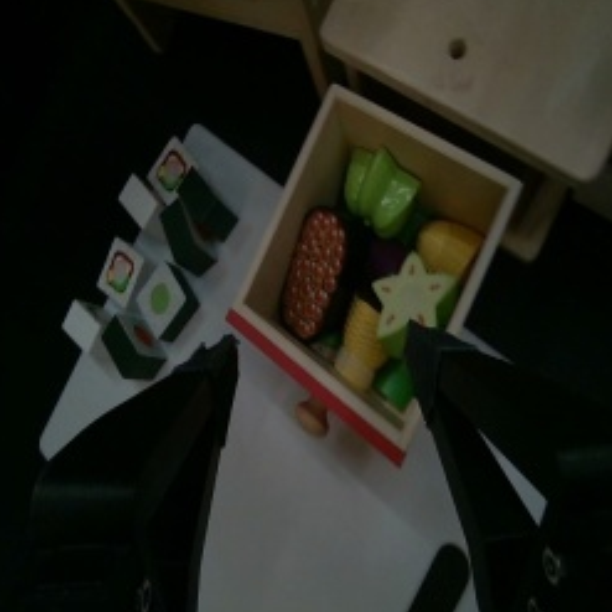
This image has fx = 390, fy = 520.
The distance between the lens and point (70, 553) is 0.070 m.
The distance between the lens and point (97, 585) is 0.066 m.
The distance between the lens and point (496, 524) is 0.103 m.
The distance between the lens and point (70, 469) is 0.073 m.
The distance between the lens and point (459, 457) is 0.114 m.
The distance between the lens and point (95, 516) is 0.070 m.
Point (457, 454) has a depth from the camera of 0.115 m.
